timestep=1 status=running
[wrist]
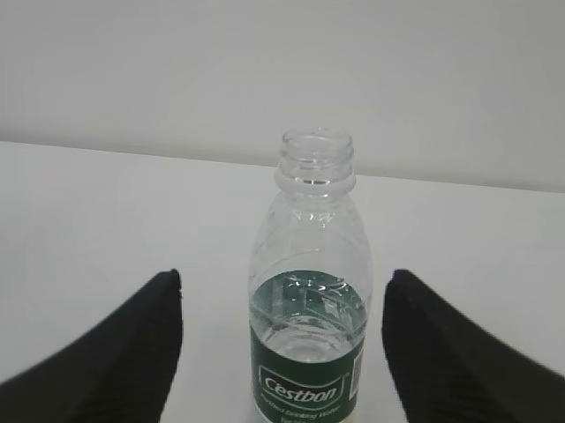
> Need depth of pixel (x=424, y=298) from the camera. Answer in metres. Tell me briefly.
Approximately 0.098 m.
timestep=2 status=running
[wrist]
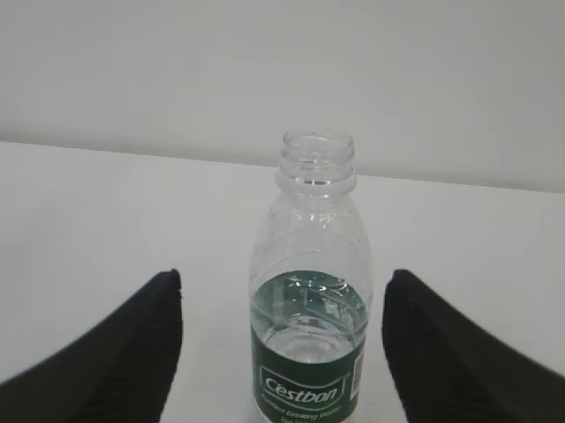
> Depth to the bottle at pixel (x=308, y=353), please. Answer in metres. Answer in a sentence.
It's 0.184 m away.
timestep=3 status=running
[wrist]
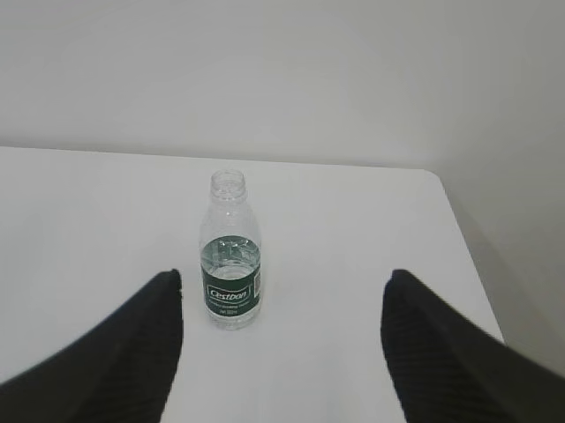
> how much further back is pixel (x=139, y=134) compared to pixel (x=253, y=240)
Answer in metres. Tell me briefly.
Looks like 0.292 m.
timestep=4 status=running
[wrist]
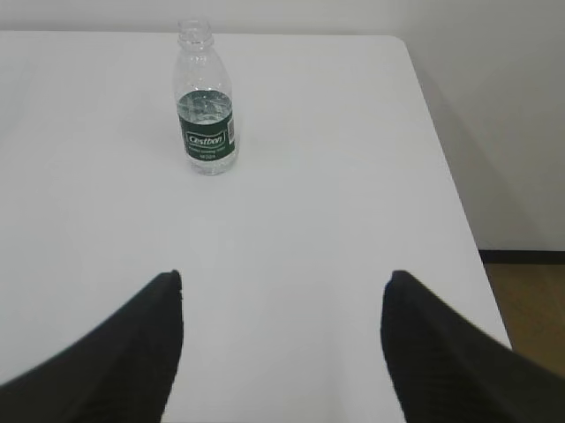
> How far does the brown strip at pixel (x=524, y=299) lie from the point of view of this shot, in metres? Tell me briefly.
Looks like 1.278 m.
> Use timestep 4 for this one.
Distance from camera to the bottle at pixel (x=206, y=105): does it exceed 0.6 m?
no
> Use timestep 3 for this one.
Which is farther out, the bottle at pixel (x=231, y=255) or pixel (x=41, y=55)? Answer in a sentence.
Pixel (x=41, y=55) is more distant.
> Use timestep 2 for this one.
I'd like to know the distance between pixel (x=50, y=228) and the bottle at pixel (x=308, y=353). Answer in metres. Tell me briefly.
Around 0.307 m.
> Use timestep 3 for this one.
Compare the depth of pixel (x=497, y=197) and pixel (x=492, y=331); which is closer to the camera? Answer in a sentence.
The closer one is pixel (x=492, y=331).
